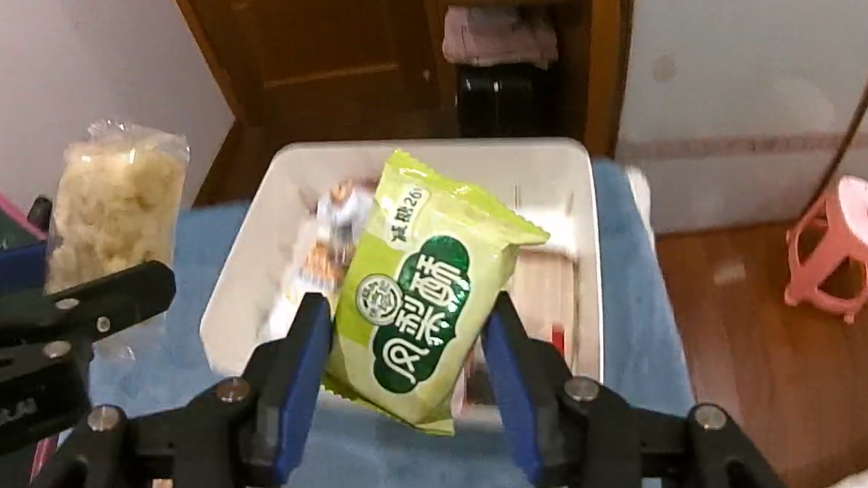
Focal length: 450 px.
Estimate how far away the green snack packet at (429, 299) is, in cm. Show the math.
Physical size ≈ 3.7 cm
Edges: (349, 263), (485, 324)
Apparent size = √((485 − 349)² + (324 − 263)²) = 149 px
Depth = focal length × physical size / apparent size = 450 × 3.7 / 149 = 11.2 cm
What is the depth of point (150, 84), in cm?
122.4
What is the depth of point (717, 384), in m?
0.789
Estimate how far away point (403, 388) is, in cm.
10.3
